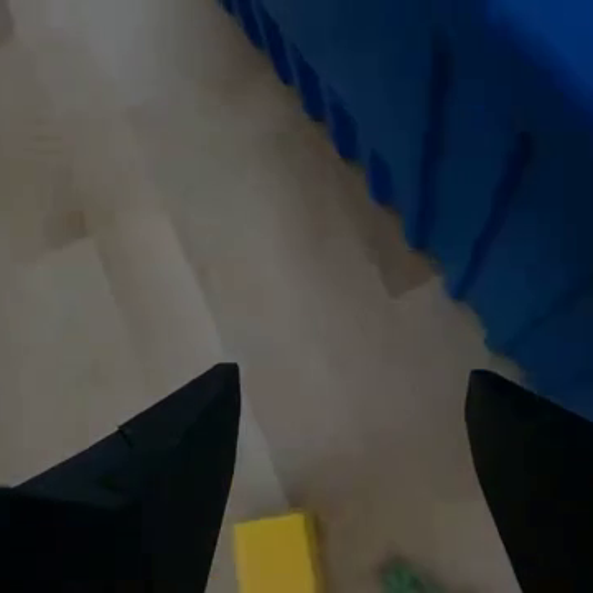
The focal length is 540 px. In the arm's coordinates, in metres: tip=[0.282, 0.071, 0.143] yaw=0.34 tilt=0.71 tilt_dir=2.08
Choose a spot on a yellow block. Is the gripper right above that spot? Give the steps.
Yellow block: at (275, 549)
Spot straight below the gripper: (372, 442)
Offset right in the picture ~ -0.040 m
Offset up in the picture ~ -0.043 m
Picture right, in the arm's axes = (cos(yaw), sin(yaw)) = (cos(0.34), sin(0.34)) = (0.943, 0.333)
Picture up, in the arm's axes = (-sin(yaw), cos(yaw)) = (-0.333, 0.943)
Move = offset right * picture right + offset up * picture up = -0.040 * (0.943, 0.333) + (-0.043) * (-0.333, 0.943) = (-0.023, -0.054) m
Goal = tip + move = (0.282, 0.071) + (-0.023, -0.054) = (0.259, 0.017) m
Length of the move = sqrt((-0.023)**2 + (-0.054)**2) = 0.059 m
Lined up (within 0.02 m)? 0.059 >= 0.02, so no
